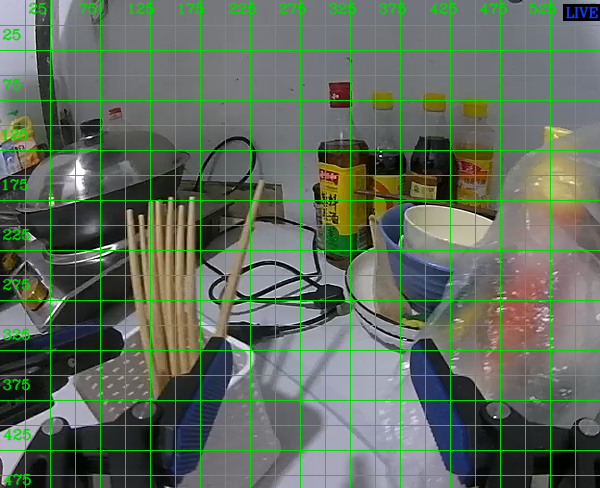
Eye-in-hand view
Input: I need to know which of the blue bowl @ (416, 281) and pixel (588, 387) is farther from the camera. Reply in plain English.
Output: In this photo, of the blue bowl @ (416, 281) and pixel (588, 387), the more distant one is the blue bowl @ (416, 281).
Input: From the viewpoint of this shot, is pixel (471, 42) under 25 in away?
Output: Yes.
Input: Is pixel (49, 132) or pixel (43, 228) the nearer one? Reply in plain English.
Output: The nearer to the camera, of pixel (49, 132) and pixel (43, 228), is pixel (43, 228).
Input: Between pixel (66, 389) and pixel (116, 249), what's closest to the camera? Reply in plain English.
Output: From the camera's viewpoint, the closer of pixel (66, 389) and pixel (116, 249) is pixel (66, 389).
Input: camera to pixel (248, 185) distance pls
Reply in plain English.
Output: The range from the camera to pixel (248, 185) is 26.5 in.
